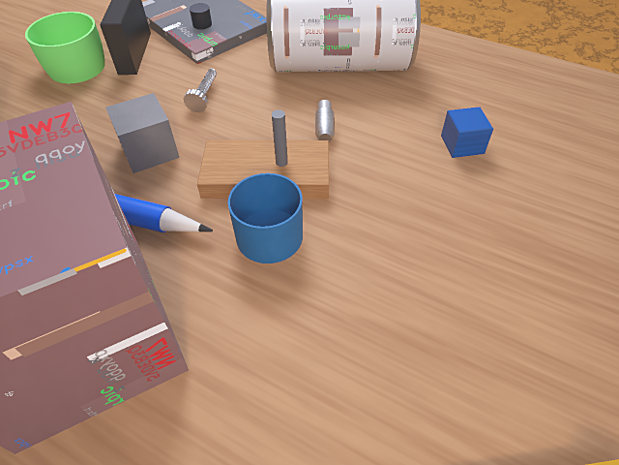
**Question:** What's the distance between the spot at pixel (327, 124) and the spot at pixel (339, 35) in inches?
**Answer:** 3.1 inches

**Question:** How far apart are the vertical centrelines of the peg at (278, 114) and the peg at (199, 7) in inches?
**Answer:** 8.3 inches

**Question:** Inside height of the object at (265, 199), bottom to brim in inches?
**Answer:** 1.3 inches

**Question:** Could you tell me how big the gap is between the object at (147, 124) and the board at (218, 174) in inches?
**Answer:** 0.9 inches

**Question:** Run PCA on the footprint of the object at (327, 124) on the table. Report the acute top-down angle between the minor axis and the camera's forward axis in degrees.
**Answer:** 89 deg

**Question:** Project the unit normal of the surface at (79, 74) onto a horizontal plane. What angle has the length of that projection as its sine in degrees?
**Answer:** 80 deg

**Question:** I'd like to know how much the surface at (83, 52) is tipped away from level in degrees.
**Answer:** 88 deg

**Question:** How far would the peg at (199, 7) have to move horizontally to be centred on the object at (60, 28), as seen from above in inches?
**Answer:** 4.8 inches

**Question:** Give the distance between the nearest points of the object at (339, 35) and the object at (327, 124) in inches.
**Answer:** 1.4 inches

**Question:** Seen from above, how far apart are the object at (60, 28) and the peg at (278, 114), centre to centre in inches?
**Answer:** 9.4 inches

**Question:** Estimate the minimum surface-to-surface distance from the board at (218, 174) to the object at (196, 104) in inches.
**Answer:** 1.9 inches

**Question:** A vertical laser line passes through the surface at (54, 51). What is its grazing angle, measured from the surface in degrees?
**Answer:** 1 deg

